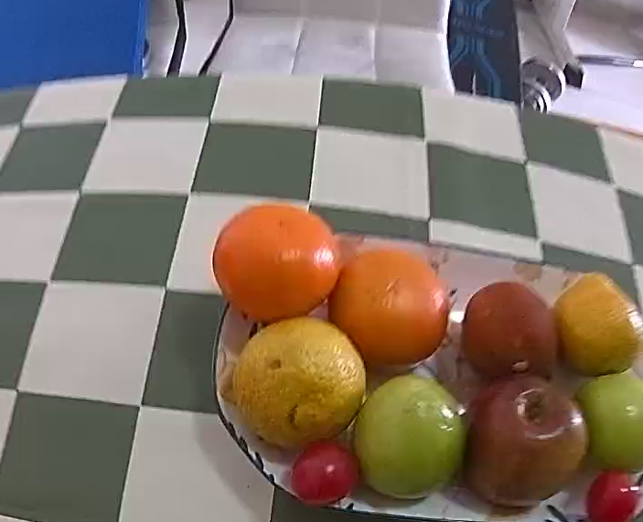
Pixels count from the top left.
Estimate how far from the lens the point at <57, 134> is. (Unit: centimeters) 40.1 cm, roughly.
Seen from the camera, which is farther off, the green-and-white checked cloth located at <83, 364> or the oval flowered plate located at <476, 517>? It would be the green-and-white checked cloth.
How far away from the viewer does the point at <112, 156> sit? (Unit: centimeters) That's 38.7 cm.
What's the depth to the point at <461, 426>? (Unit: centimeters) 24.1 cm, roughly.
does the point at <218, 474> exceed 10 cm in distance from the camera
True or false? True.
